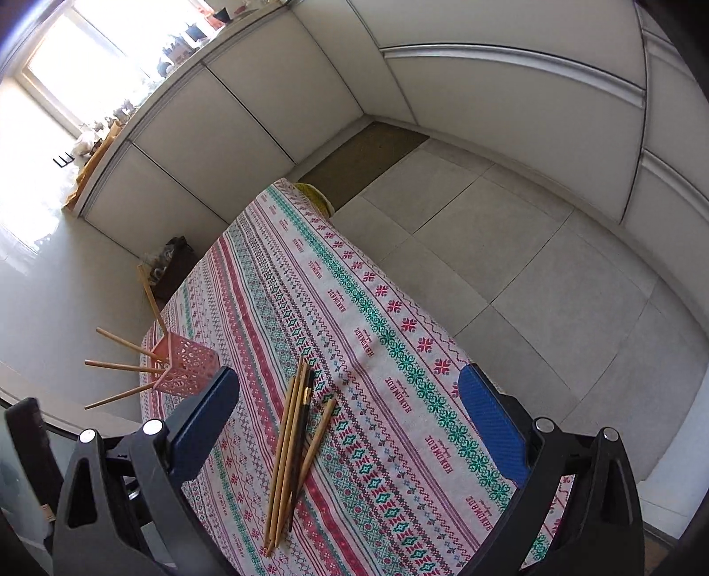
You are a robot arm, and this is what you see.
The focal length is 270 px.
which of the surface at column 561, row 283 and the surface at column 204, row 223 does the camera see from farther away The surface at column 204, row 223.
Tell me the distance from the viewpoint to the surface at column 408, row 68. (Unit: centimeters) 57.2 centimeters.
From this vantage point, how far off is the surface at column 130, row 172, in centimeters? 74.1 centimeters.
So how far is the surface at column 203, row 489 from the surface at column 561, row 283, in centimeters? 78.9 centimeters.
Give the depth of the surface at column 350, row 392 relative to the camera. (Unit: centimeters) 27.4 centimeters.
